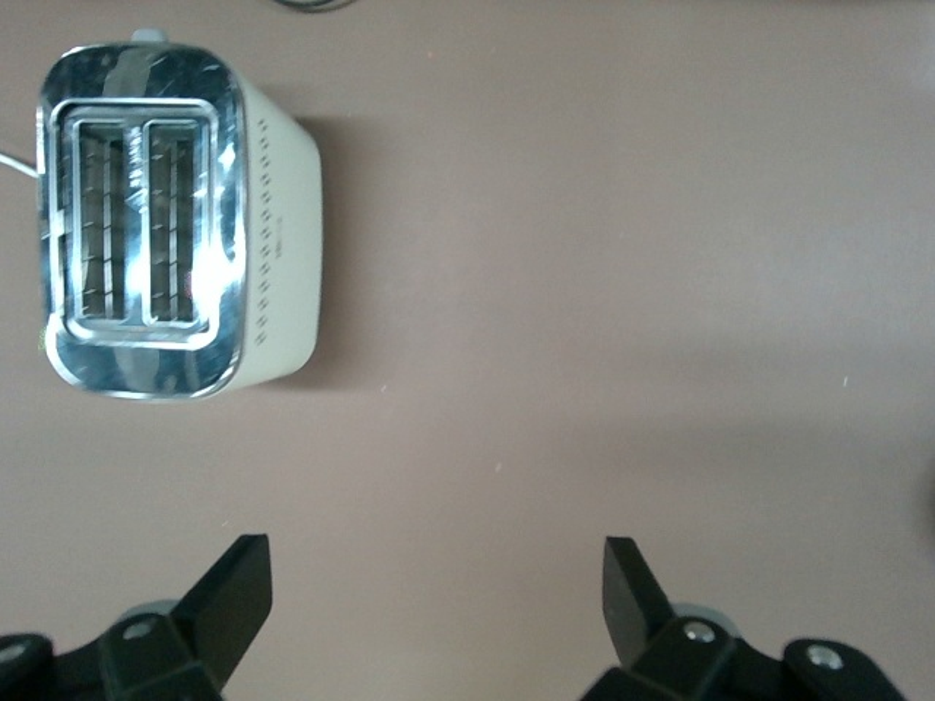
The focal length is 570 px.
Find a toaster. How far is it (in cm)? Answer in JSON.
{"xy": [180, 181], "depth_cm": 42.1}
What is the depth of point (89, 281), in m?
0.417
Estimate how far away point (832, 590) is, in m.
0.553
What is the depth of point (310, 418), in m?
0.581
